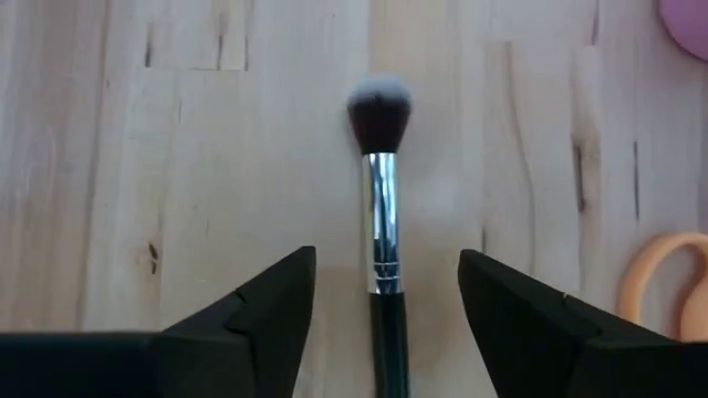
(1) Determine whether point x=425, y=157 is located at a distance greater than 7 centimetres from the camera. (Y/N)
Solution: Y
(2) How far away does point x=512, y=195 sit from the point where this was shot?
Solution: approximately 5 inches
